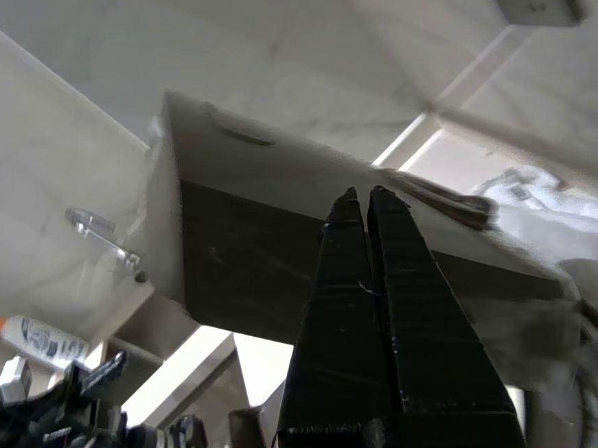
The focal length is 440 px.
Report the depth value at the spot at x=122, y=278. I need it in m.
Approx. 1.424 metres.
From the camera's point of view, is the spot at x=53, y=330 or the spot at x=28, y=49 farther away?
The spot at x=53, y=330.
How far does the spot at x=196, y=350 lie from the point of view of this shot, in m?
Approx. 0.972 metres.
Measure how much further back the spot at x=150, y=399 is relative to the spot at x=557, y=45. I need it in m.
Approx. 0.632 metres.
In this picture, how far from the camera is the spot at x=548, y=56, in m?
Approx. 0.364 metres.
distance from the spot at x=557, y=45 to the spot at x=53, y=330, in m?
Approx. 1.494 metres.
How far from the spot at x=122, y=278 is the spot at x=196, y=350, in m?
Approx. 0.568 metres.
